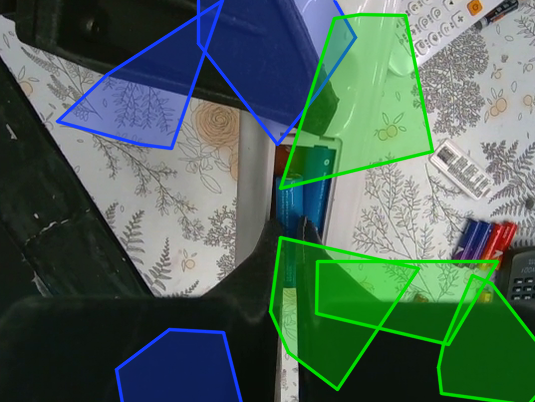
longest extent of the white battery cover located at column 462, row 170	59 millimetres
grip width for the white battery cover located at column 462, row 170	23 millimetres
